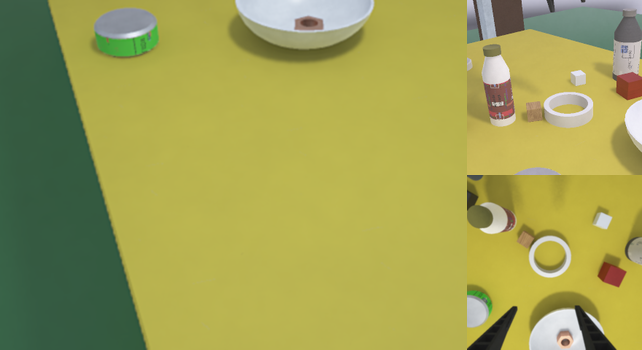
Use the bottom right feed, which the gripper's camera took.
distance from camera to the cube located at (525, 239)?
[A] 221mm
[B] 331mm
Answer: B
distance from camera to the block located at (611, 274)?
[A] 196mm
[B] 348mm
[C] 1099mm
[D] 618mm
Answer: B
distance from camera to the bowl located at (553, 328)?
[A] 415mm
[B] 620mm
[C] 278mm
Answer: A
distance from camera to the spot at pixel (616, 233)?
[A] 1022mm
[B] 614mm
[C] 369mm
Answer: C
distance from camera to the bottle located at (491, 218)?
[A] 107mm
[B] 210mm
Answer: B
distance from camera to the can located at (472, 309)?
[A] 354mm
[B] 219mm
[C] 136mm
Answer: A
